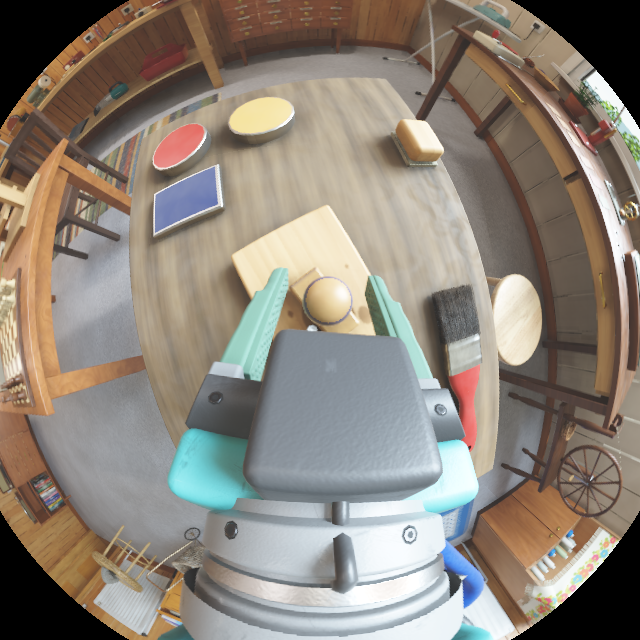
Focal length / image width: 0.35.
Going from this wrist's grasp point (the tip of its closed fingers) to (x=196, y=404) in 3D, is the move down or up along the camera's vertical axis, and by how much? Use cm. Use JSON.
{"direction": "down", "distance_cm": 5.3}

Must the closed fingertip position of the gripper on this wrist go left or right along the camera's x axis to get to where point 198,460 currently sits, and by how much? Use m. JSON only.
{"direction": "left", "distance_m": 0.034}

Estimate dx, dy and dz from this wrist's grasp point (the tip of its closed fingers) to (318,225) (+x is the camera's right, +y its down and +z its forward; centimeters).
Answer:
(-0.7, -6.0, 3.4)

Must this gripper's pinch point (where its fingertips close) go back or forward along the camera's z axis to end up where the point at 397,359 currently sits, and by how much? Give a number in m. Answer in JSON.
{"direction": "back", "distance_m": 0.121}

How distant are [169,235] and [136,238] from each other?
0.063 m

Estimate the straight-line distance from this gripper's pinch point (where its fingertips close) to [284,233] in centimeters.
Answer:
7.4

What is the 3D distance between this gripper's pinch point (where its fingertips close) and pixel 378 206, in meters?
0.128

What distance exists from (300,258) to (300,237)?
0.82 inches

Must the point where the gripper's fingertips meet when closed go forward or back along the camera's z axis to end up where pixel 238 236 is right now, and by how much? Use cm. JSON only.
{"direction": "forward", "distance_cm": 5.4}

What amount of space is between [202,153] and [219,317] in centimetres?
22.3

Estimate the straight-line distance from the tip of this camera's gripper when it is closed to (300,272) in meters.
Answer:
0.044

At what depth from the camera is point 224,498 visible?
0.114ft

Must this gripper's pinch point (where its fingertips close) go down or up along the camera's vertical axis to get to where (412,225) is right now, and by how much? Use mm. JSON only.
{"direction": "up", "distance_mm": 78}

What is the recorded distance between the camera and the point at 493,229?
0.956m

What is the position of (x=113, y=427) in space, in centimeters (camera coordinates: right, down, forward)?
(-138.9, 72.3, 92.7)

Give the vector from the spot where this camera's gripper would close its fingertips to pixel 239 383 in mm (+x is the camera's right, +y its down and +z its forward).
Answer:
(-30, 48, -103)

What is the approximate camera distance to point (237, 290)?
8.71 inches

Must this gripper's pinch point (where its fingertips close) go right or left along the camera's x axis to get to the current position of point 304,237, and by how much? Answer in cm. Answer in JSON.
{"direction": "left", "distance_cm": 2.0}

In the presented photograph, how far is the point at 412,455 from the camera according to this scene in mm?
28

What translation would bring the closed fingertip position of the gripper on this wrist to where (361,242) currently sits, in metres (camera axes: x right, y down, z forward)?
(0.038, -0.052, 0.057)
